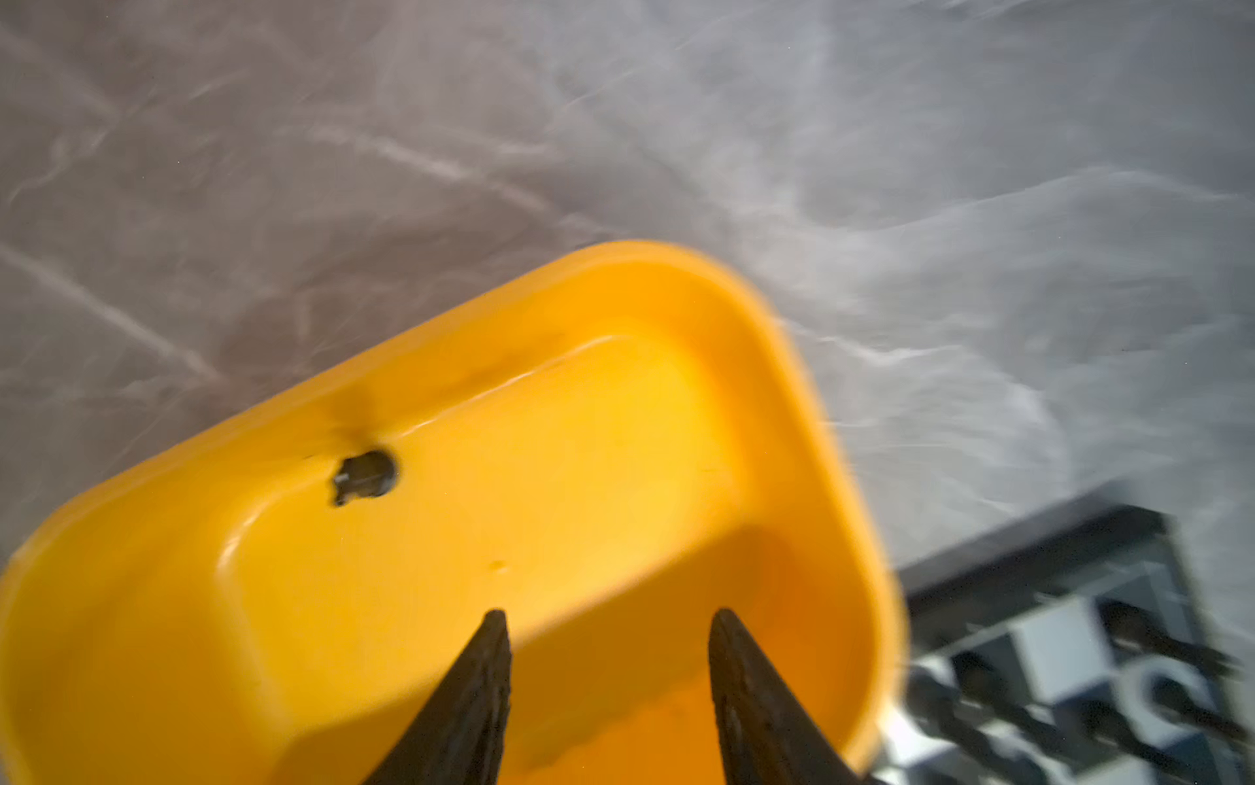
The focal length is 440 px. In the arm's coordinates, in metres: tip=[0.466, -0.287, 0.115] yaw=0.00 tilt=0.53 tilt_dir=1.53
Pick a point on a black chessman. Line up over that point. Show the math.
Black chessman: pixel (1126, 619)
Where the gripper would land: (604, 527)
Offset right in the picture ≈ 0.211 m
Offset up in the picture ≈ -0.034 m
Picture right, in the arm's axes = (cos(yaw), sin(yaw)) = (cos(0.00), sin(0.00)) = (1.000, 0.000)
Picture up, in the arm's axes = (-sin(yaw), cos(yaw)) = (0.000, 1.000)
Move = offset right × picture right + offset up × picture up = 0.211 × (1.000, 0.000) + (-0.034) × (0.000, 1.000) = (0.211, -0.034) m
Goal = tip + move = (0.466, -0.287) + (0.211, -0.034) = (0.677, -0.321) m
Distance to move = √(0.211² + (-0.034)²) = 0.214 m
Lined up before the move (within 0.02 m)? 0.214 ≥ 0.02, so no
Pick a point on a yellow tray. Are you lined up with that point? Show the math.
Yellow tray: pixel (233, 628)
Where the gripper would land: (604, 527)
Offset right in the picture ≈ -0.151 m
Offset up in the picture ≈ -0.037 m
Picture right, in the arm's axes = (cos(yaw), sin(yaw)) = (cos(0.00), sin(0.00)) = (1.000, 0.000)
Picture up, in the arm's axes = (-sin(yaw), cos(yaw)) = (0.000, 1.000)
Move = offset right × picture right + offset up × picture up = -0.151 × (1.000, 0.000) + (-0.037) × (0.000, 1.000) = (-0.151, -0.037) m
Goal = tip + move = (0.466, -0.287) + (-0.151, -0.037) = (0.315, -0.324) m
Distance to move = √((-0.151)² + (-0.037)²) = 0.155 m
Lined up (within 0.02 m)? 0.155 ≥ 0.02, so no
